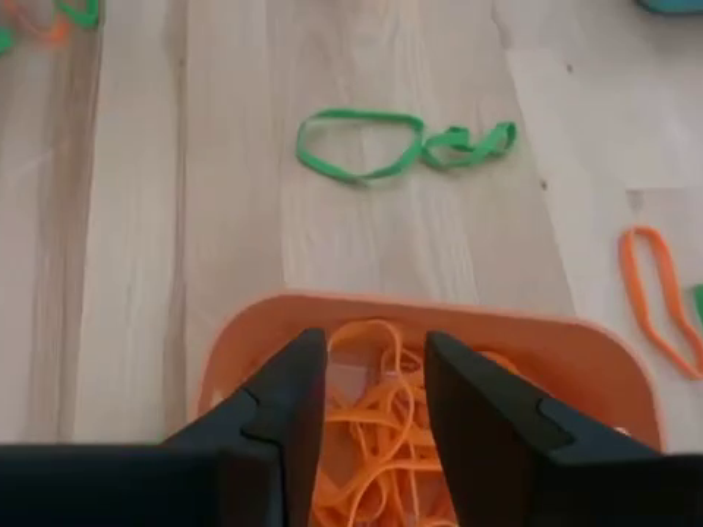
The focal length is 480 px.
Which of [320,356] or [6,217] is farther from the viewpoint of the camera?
[6,217]

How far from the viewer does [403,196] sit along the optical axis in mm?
248

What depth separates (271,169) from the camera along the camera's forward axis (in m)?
0.246

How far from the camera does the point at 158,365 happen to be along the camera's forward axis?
208 mm

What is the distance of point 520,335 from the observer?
17.9 centimetres

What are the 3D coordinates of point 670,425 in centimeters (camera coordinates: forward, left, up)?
(22.1, -14.6, -7.4)

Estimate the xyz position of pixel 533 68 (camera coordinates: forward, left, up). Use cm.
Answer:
(28.5, -10.8, 11.6)

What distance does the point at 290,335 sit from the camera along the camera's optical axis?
18.2 cm

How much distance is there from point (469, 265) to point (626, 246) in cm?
8.5

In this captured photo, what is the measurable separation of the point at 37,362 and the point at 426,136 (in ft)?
0.723

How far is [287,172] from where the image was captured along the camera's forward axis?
247mm

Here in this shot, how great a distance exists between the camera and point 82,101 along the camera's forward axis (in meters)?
0.249

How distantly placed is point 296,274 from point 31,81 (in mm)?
183

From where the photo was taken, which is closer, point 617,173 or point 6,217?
point 6,217

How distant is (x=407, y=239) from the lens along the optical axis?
0.787 ft

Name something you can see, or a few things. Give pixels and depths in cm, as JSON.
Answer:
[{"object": "orange basket", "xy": [596, 359], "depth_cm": 17.5}]

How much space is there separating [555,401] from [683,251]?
0.231m

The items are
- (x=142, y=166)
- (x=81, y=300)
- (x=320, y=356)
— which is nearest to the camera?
(x=320, y=356)
